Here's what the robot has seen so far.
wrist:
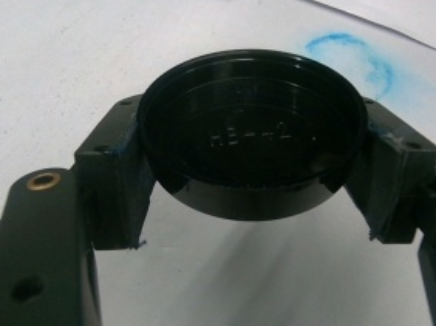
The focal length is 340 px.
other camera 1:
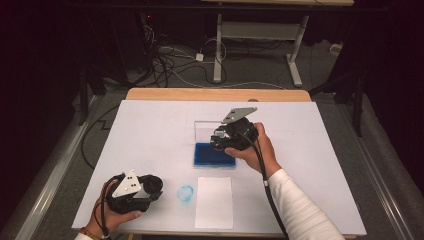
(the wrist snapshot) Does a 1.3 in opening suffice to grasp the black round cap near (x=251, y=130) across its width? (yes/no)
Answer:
No
